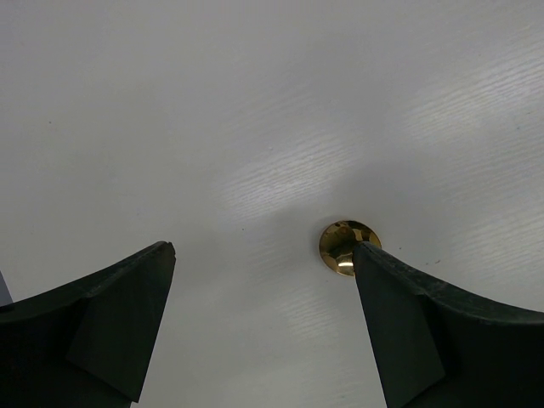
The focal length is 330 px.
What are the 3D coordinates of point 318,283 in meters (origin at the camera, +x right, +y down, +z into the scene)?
(0.033, 0.056, 0.249)

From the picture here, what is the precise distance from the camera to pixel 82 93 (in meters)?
0.275

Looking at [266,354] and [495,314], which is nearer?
[495,314]

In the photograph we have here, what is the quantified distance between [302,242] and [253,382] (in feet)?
0.401

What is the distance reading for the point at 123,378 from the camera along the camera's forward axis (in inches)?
4.03

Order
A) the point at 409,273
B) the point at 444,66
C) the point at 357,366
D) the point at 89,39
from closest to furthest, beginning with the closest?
the point at 409,273, the point at 444,66, the point at 357,366, the point at 89,39

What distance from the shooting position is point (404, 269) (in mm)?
104

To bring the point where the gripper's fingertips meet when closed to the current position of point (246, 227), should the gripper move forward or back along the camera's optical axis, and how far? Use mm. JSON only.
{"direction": "forward", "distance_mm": 107}

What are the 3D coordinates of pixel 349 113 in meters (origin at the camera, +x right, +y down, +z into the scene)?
(0.053, -0.068, 0.235)

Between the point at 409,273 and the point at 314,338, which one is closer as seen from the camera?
the point at 409,273

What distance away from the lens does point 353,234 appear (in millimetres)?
221

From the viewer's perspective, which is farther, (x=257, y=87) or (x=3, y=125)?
(x=3, y=125)

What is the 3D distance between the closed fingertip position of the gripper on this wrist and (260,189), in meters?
0.107

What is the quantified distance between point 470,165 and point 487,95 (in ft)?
0.152

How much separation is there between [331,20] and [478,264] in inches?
7.80

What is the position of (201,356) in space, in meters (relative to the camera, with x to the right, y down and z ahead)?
(-0.061, 0.122, 0.273)

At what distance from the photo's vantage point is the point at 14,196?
0.297 m

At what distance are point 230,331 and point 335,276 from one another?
95 mm

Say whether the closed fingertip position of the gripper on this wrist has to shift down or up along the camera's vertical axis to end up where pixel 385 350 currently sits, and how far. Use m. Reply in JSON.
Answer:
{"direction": "down", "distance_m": 0.030}

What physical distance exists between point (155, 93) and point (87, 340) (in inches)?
8.80

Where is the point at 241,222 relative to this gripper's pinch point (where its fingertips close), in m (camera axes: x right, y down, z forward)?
(-0.019, -0.006, 0.108)

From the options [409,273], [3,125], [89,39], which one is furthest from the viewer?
[3,125]

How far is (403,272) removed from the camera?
10.1cm

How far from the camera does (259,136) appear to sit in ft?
0.817

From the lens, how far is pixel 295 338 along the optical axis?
0.841 ft

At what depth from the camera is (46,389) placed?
0.070 m

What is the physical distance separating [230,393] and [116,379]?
0.660 ft
